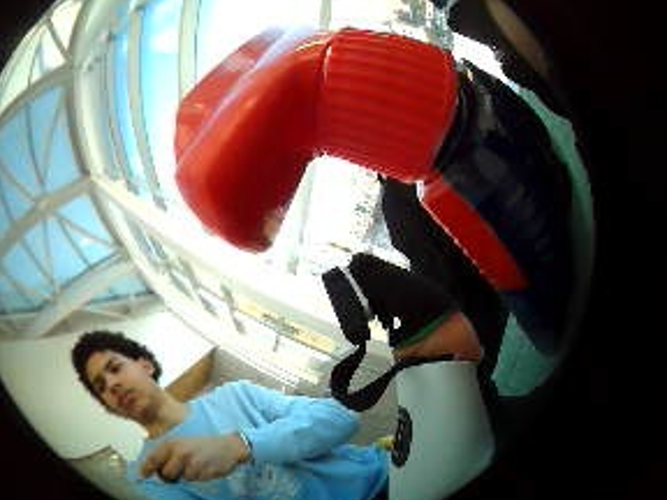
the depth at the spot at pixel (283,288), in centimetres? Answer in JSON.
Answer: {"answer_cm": 124.6}
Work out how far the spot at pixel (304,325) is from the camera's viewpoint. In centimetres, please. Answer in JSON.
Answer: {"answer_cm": 124.8}
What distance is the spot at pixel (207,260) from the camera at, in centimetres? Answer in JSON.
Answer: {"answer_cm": 122.5}
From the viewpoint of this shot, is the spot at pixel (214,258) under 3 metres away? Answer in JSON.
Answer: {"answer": true}
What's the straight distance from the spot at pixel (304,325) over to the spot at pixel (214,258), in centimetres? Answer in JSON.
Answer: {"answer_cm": 90.1}
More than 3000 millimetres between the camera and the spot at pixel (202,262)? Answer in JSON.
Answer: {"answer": false}
